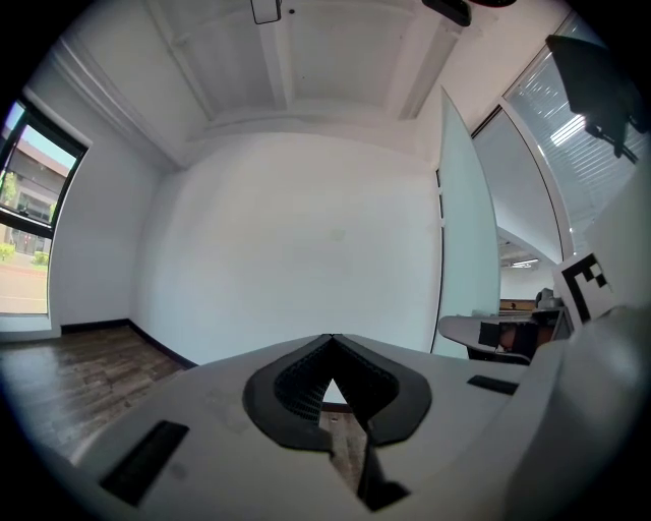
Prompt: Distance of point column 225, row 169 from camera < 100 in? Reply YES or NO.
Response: YES

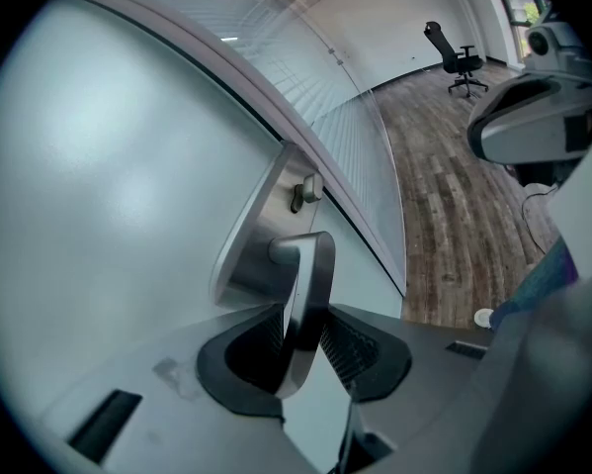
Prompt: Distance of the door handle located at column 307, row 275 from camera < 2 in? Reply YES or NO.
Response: NO

